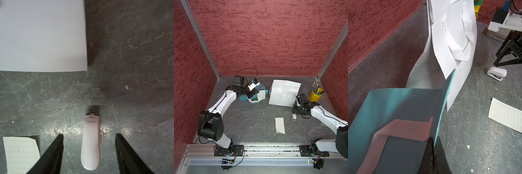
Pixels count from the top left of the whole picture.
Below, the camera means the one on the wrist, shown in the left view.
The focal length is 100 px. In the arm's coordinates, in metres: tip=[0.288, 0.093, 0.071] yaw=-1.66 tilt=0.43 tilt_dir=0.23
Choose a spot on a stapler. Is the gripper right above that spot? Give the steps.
Stapler: at (91, 143)
Spot straight below the gripper: (92, 123)
Offset right in the image ~ 0.000 m
Offset up in the image ~ -0.021 m
Image right, in the arm's axes = (cos(yaw), sin(yaw)) = (cos(-1.66), sin(-1.66)) = (-0.089, -0.996)
Image up, in the arm's axes = (-sin(yaw), cos(yaw)) = (0.996, -0.089)
Move = offset right * image right + offset up * image up = 0.000 * (-0.089, -0.996) + (-0.021) * (0.996, -0.089) = (-0.021, 0.002) m
New position = tip + move = (0.288, 0.093) + (-0.021, 0.002) = (0.267, 0.095) m
Distance to move = sqrt((-0.021)**2 + 0.002**2) = 0.021 m
Lined up (within 0.02 m)? 0.021 >= 0.02, so no
